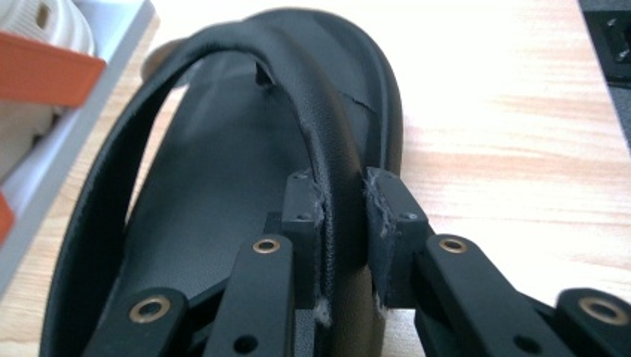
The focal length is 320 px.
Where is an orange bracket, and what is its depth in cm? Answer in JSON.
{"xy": [49, 75], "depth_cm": 17.1}
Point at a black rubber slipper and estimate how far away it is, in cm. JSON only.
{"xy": [290, 58], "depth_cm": 10.8}
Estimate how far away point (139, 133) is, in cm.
16.9
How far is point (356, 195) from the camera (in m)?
0.093
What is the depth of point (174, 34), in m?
0.231
